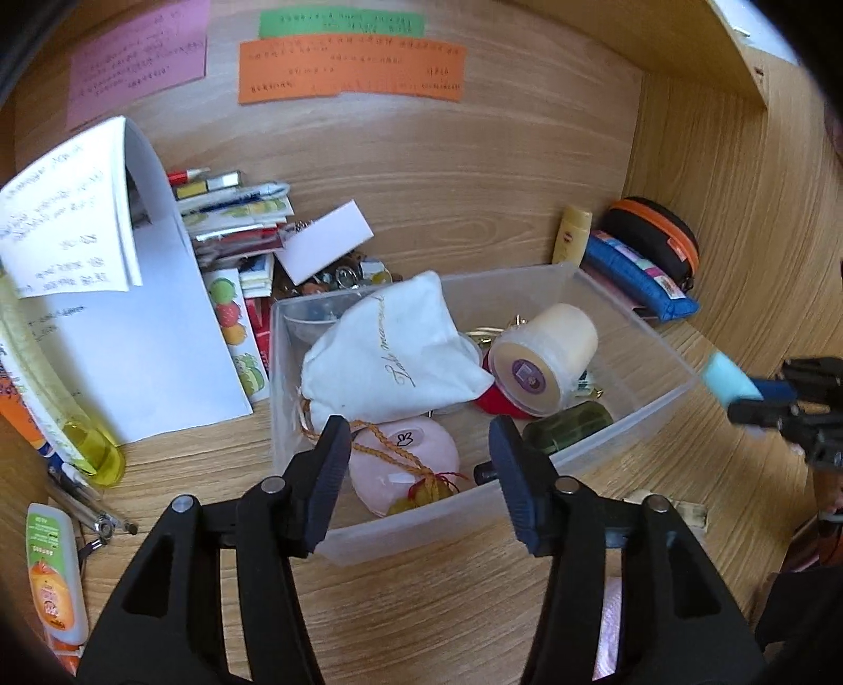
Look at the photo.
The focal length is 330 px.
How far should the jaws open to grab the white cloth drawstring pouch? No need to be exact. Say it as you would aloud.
ten centimetres
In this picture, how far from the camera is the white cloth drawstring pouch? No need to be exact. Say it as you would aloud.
seventeen centimetres
